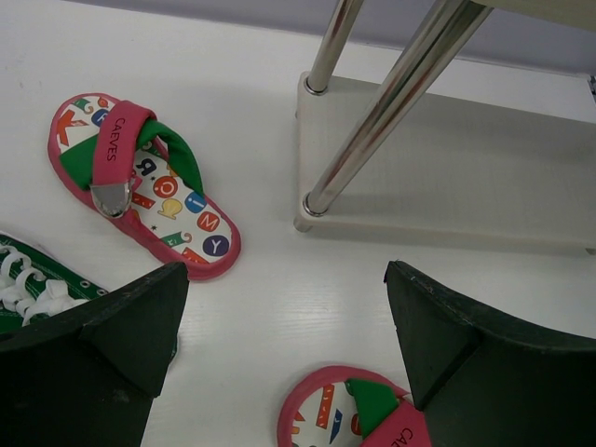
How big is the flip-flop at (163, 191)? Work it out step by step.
True size ≈ 24.7 cm
Edges: (56, 111), (239, 248)
Size in pixels = √((239 − 56)² + (248 − 111)²) = 229 px
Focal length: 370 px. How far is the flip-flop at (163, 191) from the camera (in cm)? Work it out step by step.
Depth = focal length × true size ÷ size in pixels = 370 × 24.7 ÷ 229 = 39.9 cm
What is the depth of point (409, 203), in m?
0.428
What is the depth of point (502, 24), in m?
0.572
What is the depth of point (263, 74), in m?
0.516
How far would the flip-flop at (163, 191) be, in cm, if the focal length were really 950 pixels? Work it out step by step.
Depth = focal length × true size ÷ size in pixels = 950 × 24.7 ÷ 229 = 102.5 cm
